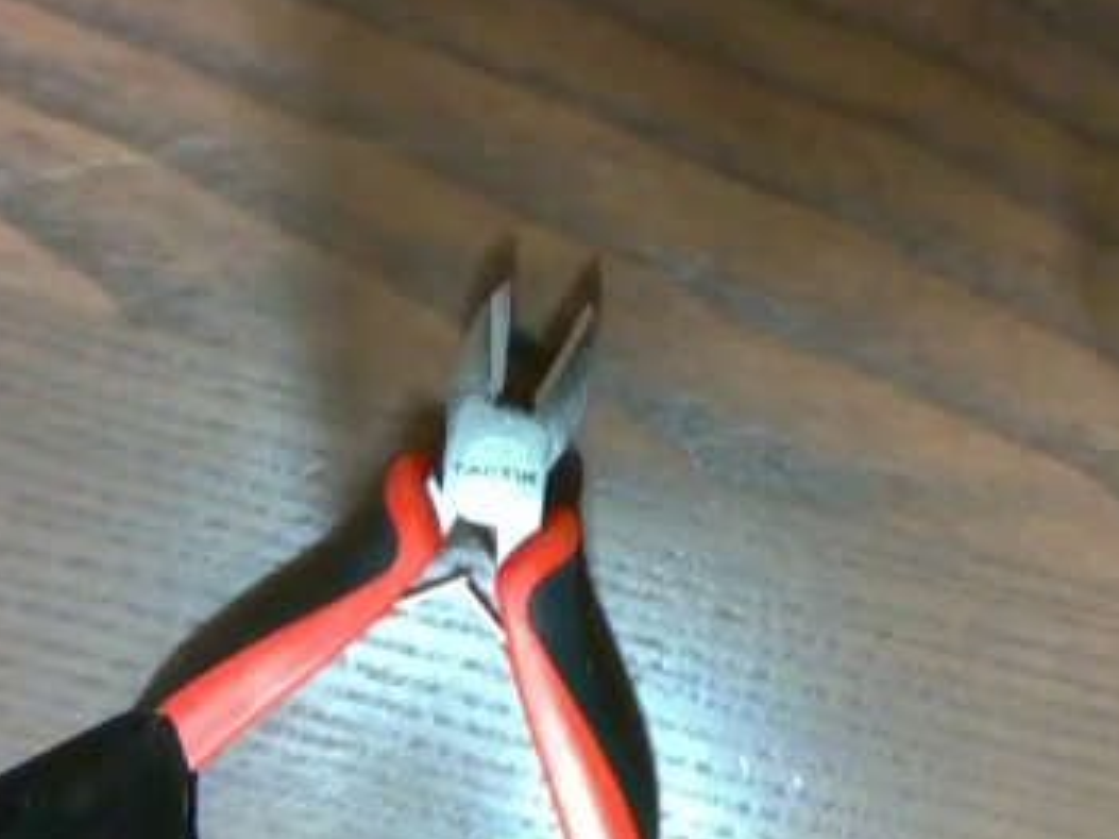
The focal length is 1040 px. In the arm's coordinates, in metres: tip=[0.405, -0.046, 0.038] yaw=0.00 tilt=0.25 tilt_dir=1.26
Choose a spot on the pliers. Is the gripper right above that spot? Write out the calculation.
Pliers: at (473, 537)
Spot straight below the gripper: (660, 584)
Gap right in the image ≈ -0.025 m
Gap up in the image ≈ 0.007 m
Image right, in the arm's axes = (cos(yaw), sin(yaw)) = (cos(0.00), sin(0.00)) = (1.000, 0.000)
Image up, in the arm's axes = (-sin(yaw), cos(yaw)) = (0.000, 1.000)
Move = gap right * image right + gap up * image up = -0.025 * (1.000, 0.000) + 0.007 * (0.000, 1.000) = (-0.025, 0.007) m
Goal = tip + move = (0.405, -0.046) + (-0.025, 0.007) = (0.380, -0.039) m
Distance to move = sqrt((-0.025)^2 + 0.007^2) = 0.026 m
Lined up (within 0.02 m)? 0.026 >= 0.02, so no
